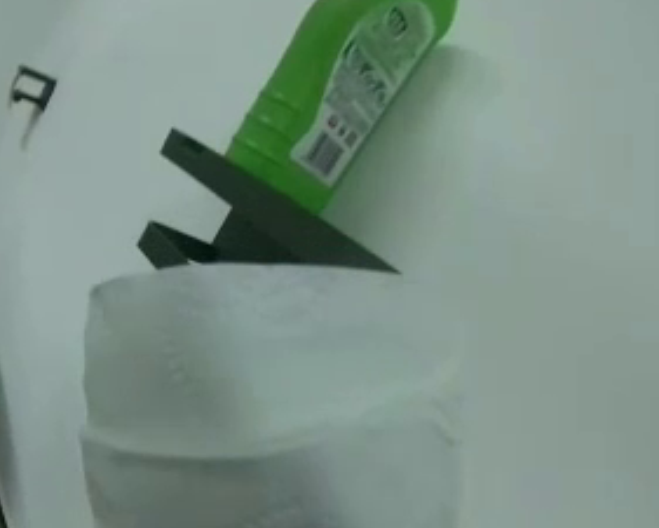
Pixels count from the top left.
<question>holder visible?</question>
<answer>yes</answer>
